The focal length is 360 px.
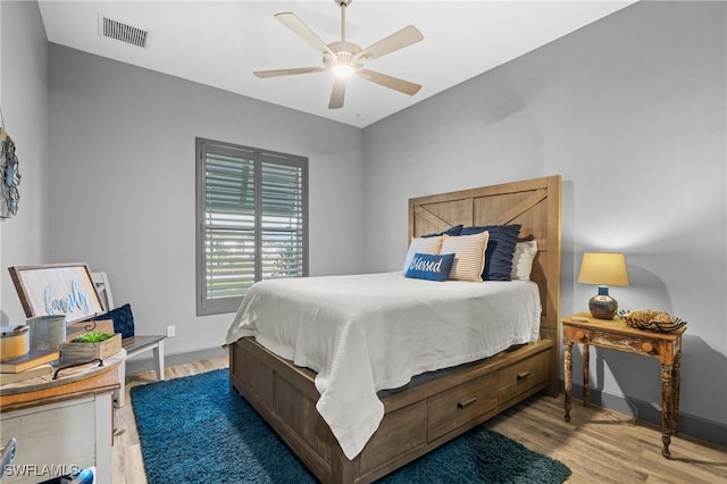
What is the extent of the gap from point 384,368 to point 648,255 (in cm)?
208

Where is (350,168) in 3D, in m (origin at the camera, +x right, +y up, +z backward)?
(-0.19, 1.06, -5.15)

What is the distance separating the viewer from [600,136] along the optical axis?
2.74 meters

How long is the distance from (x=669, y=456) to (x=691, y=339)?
75cm

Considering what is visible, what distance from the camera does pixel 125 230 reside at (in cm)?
342

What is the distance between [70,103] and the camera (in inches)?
125

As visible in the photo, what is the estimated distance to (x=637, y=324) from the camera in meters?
2.16

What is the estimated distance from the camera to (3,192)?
67.3 inches

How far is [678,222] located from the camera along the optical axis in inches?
92.2

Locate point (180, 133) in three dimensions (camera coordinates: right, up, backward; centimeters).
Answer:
(-193, 114, -374)

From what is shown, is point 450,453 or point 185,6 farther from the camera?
point 185,6

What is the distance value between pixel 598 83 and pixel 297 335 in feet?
9.54

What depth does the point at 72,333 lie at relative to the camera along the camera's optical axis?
150 centimetres

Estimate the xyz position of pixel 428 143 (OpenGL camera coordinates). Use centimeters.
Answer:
(77, 116, -420)

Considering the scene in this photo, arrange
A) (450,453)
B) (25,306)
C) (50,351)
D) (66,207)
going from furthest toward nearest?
1. (66,207)
2. (450,453)
3. (25,306)
4. (50,351)

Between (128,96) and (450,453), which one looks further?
(128,96)

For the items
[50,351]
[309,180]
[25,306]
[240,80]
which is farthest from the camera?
[309,180]

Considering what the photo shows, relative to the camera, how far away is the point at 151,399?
8.98 ft

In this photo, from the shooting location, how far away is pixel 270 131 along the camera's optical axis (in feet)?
14.3

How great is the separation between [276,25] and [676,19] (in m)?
2.83

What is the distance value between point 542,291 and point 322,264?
9.05 feet

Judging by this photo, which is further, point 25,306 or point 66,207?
point 66,207

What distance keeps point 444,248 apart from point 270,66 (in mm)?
2420
